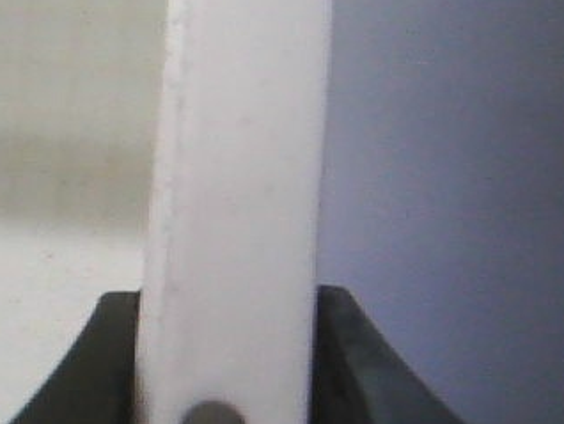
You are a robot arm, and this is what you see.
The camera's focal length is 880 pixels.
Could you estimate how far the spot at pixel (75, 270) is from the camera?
401 mm

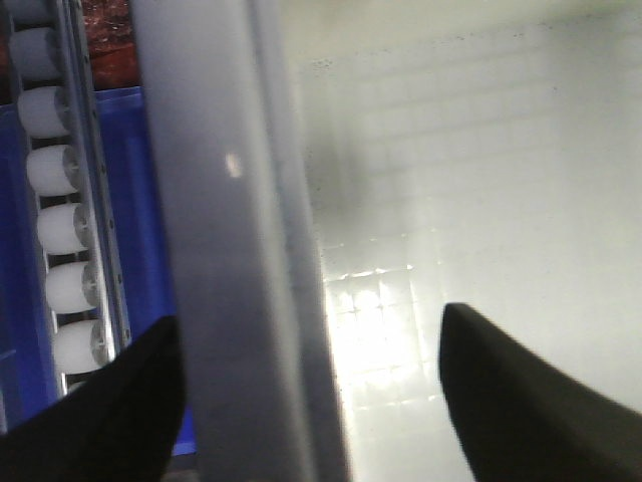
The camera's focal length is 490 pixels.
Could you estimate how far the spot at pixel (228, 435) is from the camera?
84 mm

